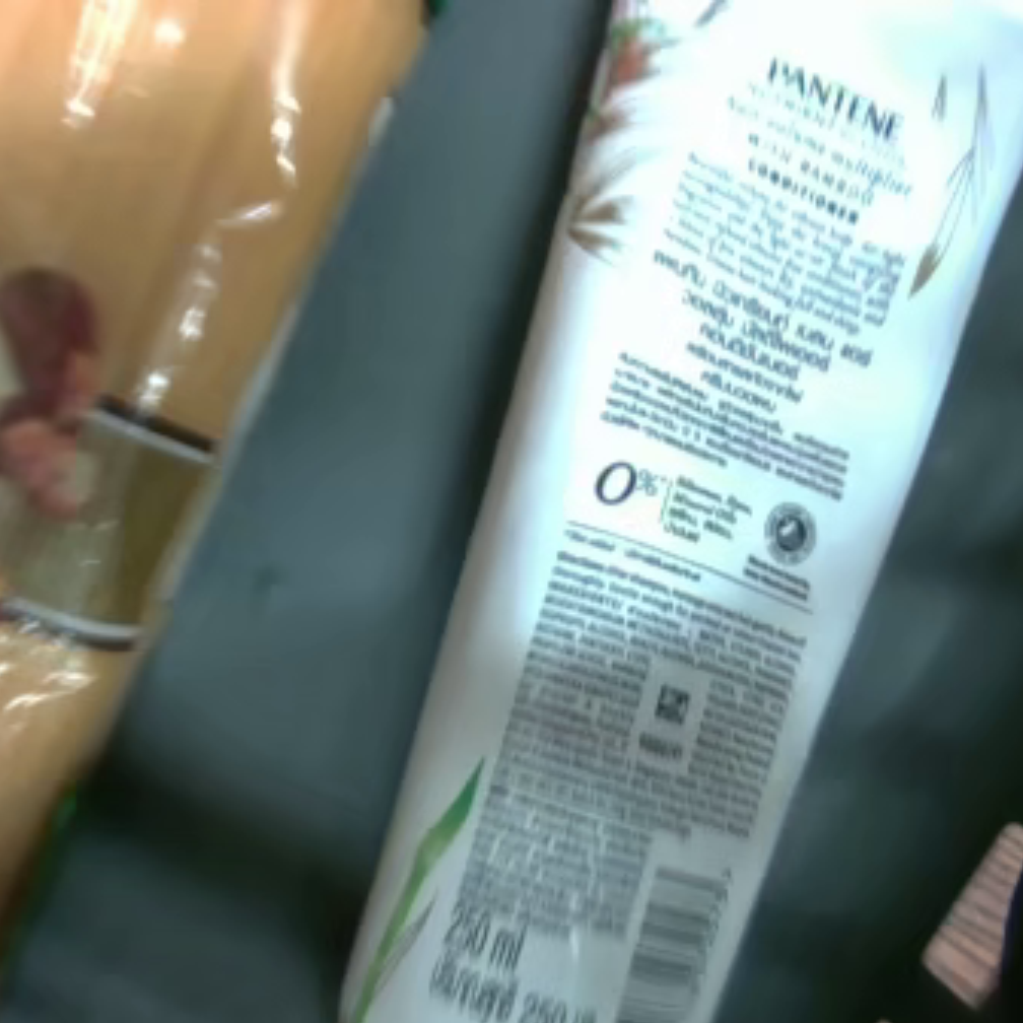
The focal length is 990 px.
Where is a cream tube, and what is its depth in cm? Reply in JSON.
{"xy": [814, 126], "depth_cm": 13.9}
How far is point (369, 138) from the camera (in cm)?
14.6
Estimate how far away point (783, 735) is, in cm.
13.6
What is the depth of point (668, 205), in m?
0.134
